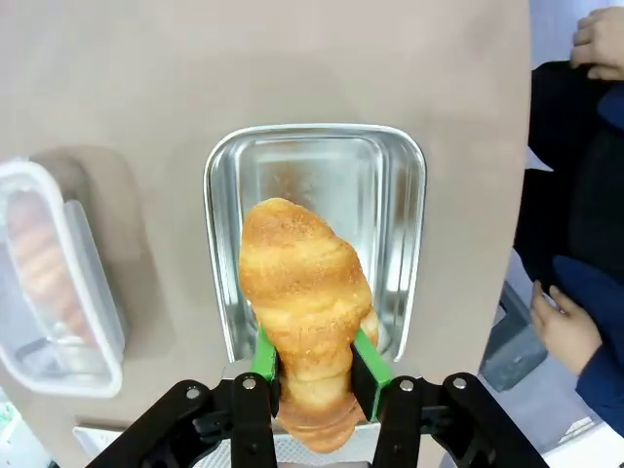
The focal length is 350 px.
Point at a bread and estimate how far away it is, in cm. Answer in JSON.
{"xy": [304, 283], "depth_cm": 11.8}
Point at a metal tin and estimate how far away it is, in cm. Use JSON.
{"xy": [358, 175], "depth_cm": 24.9}
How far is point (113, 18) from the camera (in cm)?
18.4
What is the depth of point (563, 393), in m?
1.83
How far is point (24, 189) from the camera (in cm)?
21.1
